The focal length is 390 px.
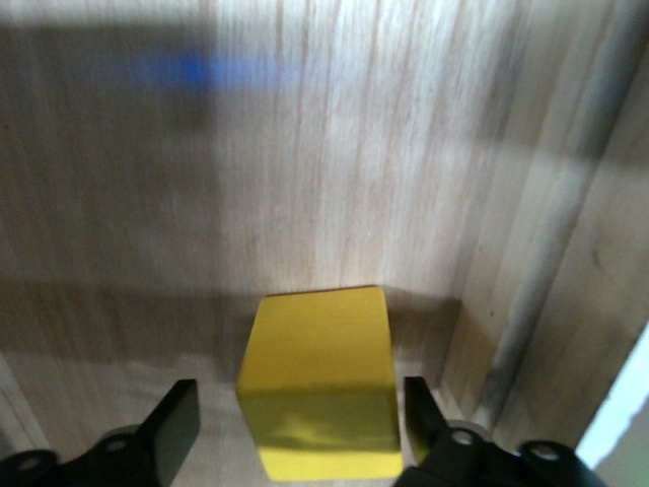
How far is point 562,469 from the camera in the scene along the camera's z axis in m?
0.092

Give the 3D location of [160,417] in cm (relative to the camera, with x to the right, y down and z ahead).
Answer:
(-5.2, 5.4, 12.2)

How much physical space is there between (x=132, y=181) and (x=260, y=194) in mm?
49

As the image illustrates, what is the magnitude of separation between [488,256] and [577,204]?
1.62 inches

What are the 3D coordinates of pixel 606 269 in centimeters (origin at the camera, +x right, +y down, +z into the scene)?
(7.0, 0.6, 9.8)

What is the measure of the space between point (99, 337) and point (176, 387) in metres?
0.070

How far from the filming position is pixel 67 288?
0.174m

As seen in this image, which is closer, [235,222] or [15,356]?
[235,222]

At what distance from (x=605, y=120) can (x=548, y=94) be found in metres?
0.020

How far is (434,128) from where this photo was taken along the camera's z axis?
0.442ft

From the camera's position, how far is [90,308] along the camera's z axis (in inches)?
7.02

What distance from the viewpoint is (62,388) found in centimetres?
20.4

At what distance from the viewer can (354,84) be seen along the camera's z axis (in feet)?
0.425

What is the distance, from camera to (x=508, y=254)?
5.17 inches

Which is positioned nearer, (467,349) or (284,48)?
(284,48)

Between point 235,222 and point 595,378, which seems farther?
point 235,222

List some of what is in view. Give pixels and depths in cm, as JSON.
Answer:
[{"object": "yellow block", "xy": [318, 379], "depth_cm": 12.6}]

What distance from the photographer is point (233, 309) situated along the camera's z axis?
174 mm
